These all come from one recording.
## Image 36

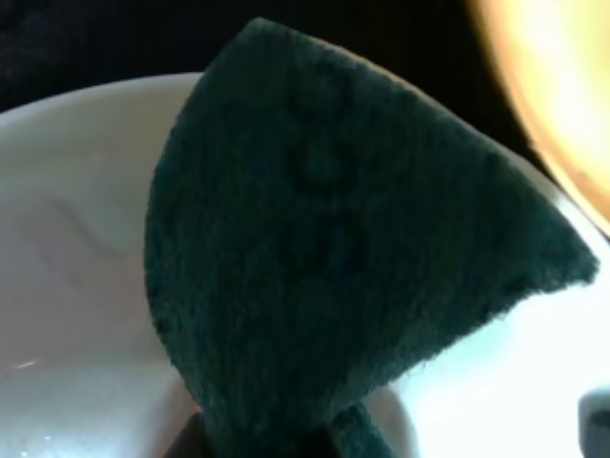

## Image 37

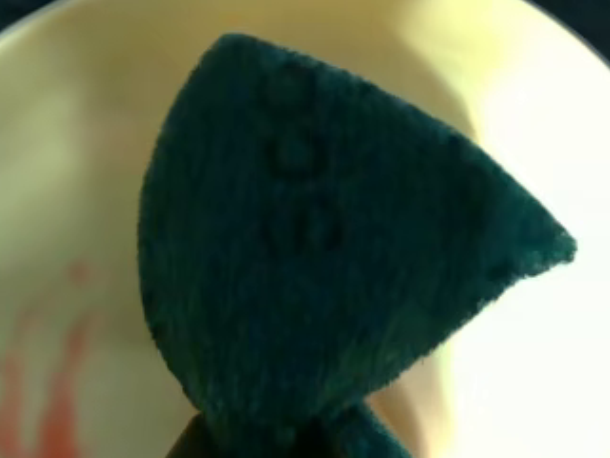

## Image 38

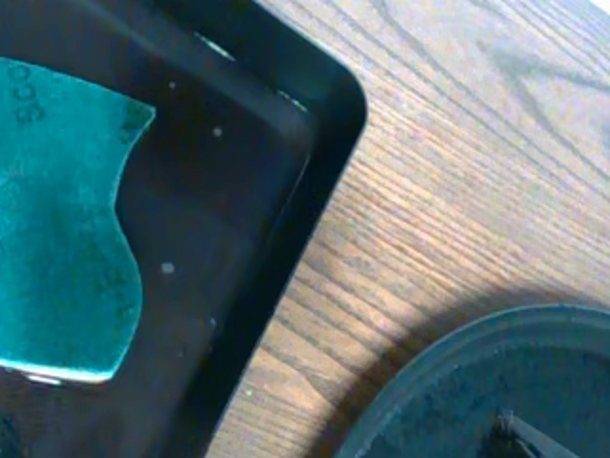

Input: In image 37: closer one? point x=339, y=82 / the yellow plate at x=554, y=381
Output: That's point x=339, y=82.
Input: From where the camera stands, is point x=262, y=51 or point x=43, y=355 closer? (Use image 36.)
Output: Point x=262, y=51 is nearer.
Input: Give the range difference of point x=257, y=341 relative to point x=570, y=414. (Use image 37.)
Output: Just about -6.3 centimeters.
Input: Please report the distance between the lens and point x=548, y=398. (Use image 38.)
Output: Estimated at 34.2 centimeters.
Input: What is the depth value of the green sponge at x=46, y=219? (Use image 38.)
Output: 22.4 centimeters, roughly.
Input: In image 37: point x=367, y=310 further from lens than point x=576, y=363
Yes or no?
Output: No.
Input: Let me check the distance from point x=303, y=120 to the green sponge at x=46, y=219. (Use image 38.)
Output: That's roughly 14.3 centimeters.
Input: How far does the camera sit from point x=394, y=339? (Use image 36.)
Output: About 8.2 centimeters.
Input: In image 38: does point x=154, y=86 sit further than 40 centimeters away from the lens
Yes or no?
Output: No.
